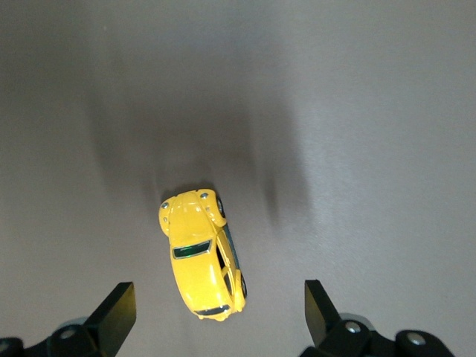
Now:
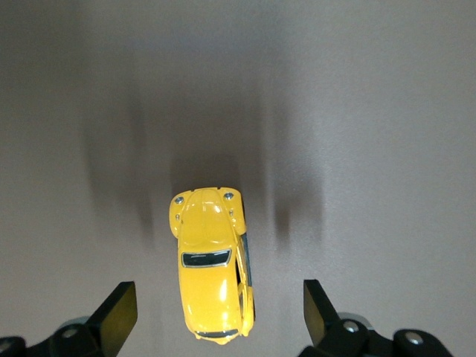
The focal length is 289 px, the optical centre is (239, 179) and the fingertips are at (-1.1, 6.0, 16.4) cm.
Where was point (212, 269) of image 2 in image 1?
[197, 257]
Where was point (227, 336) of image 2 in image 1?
[224, 312]
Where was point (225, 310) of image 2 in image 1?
[214, 289]
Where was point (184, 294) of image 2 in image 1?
[179, 281]
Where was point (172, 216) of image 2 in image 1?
[161, 219]
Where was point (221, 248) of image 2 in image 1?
[203, 239]
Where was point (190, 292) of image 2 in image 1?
[184, 279]
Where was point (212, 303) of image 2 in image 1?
[203, 285]
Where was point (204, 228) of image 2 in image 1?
[187, 225]
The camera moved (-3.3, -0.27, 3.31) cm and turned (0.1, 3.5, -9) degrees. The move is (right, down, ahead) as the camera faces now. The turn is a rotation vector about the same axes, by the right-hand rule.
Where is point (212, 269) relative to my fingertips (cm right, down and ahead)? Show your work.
In image 1: (197, 257)
Lens distortion: small
With the camera's turn undone = (197, 257) rotated by (-0.1, -3.5, 9) degrees = (167, 249)
Shift in x = 167 - 212 = -45 px
Pixels from centre = 167 - 239 = -72 px
Depth = (focal length * move right - pixels from centre * move ahead) / shift = (289 * (-3.3) - (-72) * 3.31) / (-45) = (-953.7 - (-238.32)) / (-45) = -715.38 / (-45) = 15.9 cm
Right of the camera = (x - centre x) * depth / focal length = (212 - 239) * 15.9 / 289 = -1.5 cm
Down from the camera = (y - centre y) * depth / focal length = (269 - 179) * 15.9 / 289 = 5.0 cm
From the fingertips = (right, down, depth) - fingertips = (-1.5, 5.0, 15.9) - (-1.1, 6.0, 16.4) = (-0.4, -1.0, -0.5) cm
Would closing now pinch that exact spot? maybe
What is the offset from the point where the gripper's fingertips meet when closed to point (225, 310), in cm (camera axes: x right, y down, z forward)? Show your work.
In image 1: (214, 289)
Lens distortion: small
With the camera's turn undone = (214, 289) rotated by (-0.1, -3.5, 9) degrees = (179, 284)
Shift in x = 179 - 225 = -46 px
Pixels from centre = 179 - 239 = -60 px
Depth = (focal length * move right - pixels from centre * move ahead) / shift = (289 * (-3.3) - (-60) * 3.31) / (-46) = (-953.7 - (-198.6)) / (-46) = -755.1 / (-46) = 16.4 cm
Right of the camera = (x - centre x) * depth / focal length = (225 - 239) * 16.4 / 289 = -0.8 cm
Down from the camera = (y - centre y) * depth / focal length = (310 - 179) * 16.4 / 289 = 7.4 cm
From the fingertips = (right, down, depth) - fingertips = (-0.8, 7.4, 16.4) - (-1.1, 6.0, 16.4) = (0.3, 1.4, 0.0) cm
Would closing now pinch that exact spot? maybe
